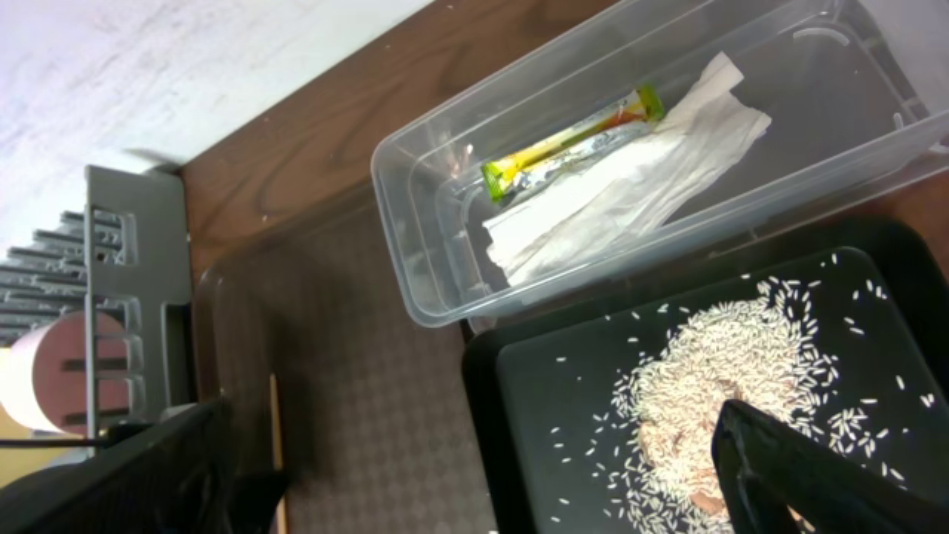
Operator: Along the approach direction, how far is the black tray at (515,373) past the fingertips? Roughly is fine. Don't use digits.
Robot: Twenty-two centimetres.
Operator: Which way must you shift to be aligned with the black tray at (515,373): left or right?
Robot: Right.
Operator: what's the side-to-side gap from the fingers to the white napkin at (608,202)
Roughly is fine. Don't use digits.
Robot: Right ten centimetres.
